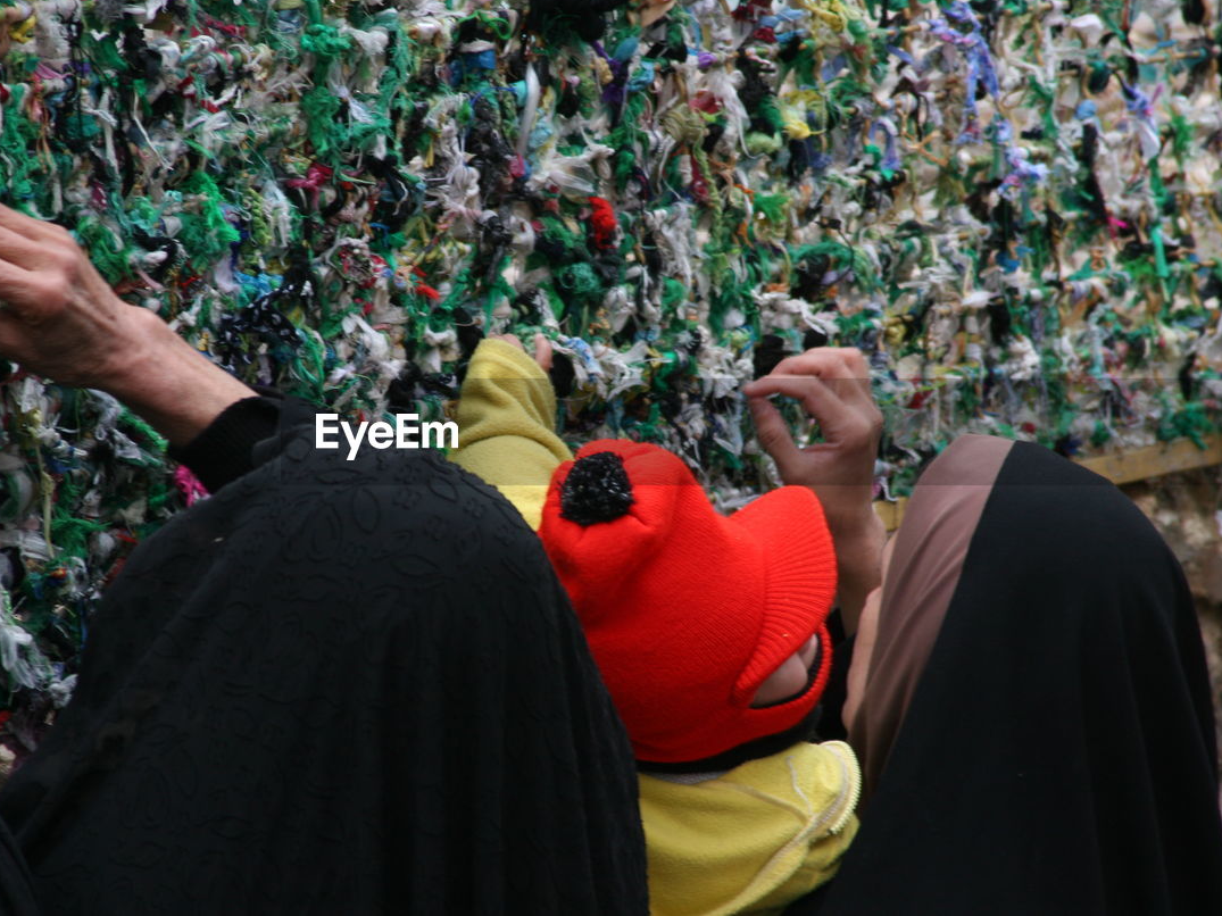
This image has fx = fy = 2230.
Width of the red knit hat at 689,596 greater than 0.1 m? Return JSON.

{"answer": true}

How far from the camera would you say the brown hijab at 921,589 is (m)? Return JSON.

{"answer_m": 1.4}

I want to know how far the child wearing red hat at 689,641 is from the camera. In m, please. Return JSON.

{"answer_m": 1.4}

